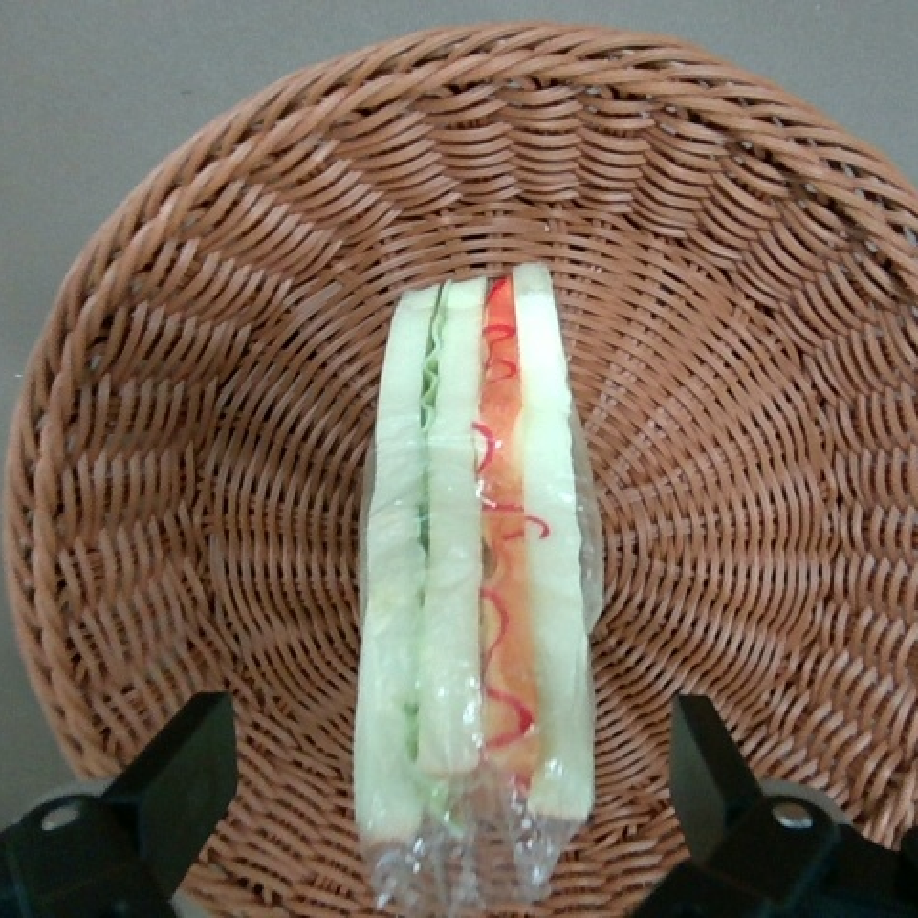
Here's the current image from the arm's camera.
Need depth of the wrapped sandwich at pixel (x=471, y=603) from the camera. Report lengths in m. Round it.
0.16 m
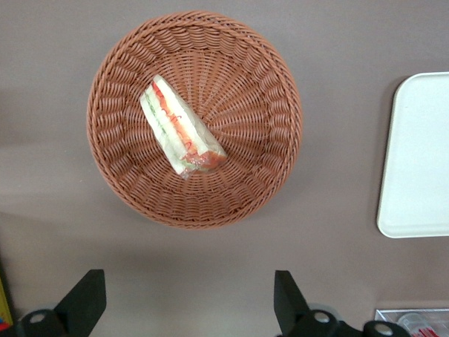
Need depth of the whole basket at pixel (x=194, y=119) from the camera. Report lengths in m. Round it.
0.34 m
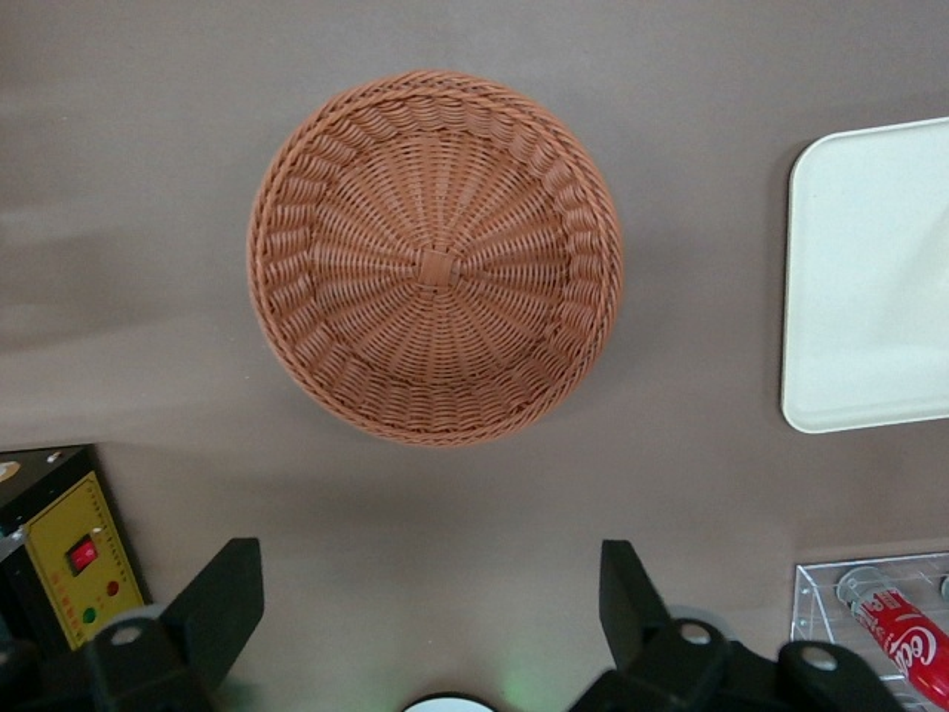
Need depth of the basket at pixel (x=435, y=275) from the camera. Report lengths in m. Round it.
0.49 m
